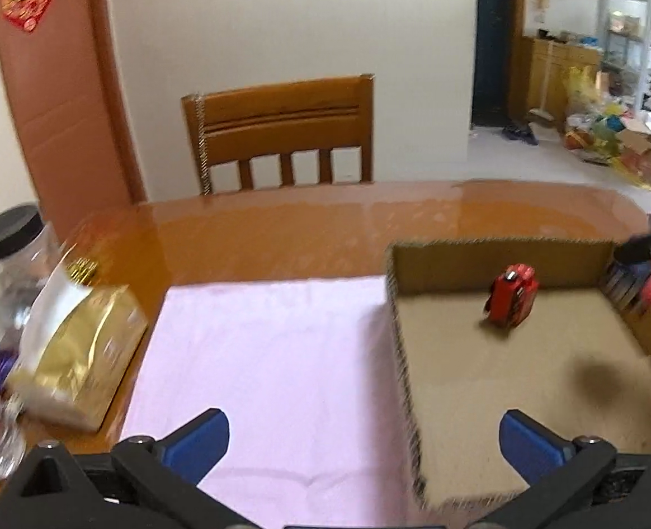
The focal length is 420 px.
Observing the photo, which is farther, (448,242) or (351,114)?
(351,114)

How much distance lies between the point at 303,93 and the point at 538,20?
11.805ft

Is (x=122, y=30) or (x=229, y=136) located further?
(x=122, y=30)

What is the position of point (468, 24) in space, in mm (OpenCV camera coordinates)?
(652, -1190, 1699)

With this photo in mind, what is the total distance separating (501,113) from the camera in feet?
11.999

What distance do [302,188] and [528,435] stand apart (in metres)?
0.566

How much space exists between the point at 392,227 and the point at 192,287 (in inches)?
10.05

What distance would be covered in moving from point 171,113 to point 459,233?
1.903 meters

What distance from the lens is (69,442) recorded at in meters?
0.292

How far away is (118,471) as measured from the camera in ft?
0.259

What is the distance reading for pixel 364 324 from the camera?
15.08 inches

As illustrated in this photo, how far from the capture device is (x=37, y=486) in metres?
0.066

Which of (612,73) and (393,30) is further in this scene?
(612,73)

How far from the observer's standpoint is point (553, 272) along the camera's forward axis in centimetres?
37.9

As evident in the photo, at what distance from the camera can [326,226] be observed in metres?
0.537

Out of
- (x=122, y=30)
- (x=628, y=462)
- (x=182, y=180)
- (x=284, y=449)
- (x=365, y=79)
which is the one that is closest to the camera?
(x=628, y=462)

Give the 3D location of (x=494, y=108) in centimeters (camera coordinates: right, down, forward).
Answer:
(161.7, -158.9, 368.6)

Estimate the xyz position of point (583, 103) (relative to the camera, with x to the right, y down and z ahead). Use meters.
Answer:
(2.232, -1.519, 2.998)

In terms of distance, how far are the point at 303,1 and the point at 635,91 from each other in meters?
3.250

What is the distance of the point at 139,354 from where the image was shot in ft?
1.232

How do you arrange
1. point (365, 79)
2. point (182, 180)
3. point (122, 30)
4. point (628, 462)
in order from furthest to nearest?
point (182, 180) → point (122, 30) → point (365, 79) → point (628, 462)

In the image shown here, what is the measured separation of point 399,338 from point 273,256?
0.826ft

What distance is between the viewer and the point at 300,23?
1.723 metres
